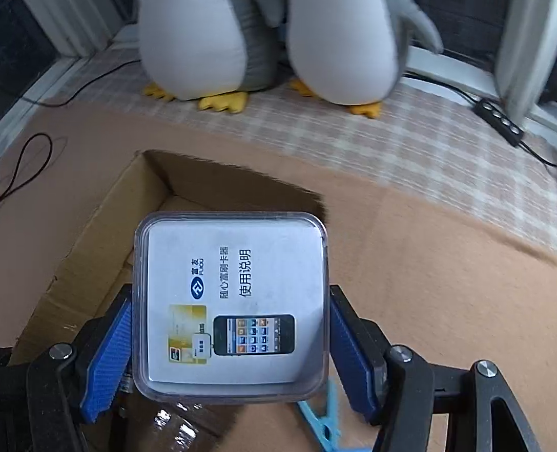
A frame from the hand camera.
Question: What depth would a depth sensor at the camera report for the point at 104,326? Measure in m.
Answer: 0.080

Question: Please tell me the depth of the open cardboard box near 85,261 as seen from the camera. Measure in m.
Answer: 0.221

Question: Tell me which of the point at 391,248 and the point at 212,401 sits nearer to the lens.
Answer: point at 212,401

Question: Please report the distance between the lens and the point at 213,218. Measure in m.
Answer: 0.109

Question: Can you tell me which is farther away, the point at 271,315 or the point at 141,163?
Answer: point at 141,163

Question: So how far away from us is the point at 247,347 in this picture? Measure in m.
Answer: 0.100

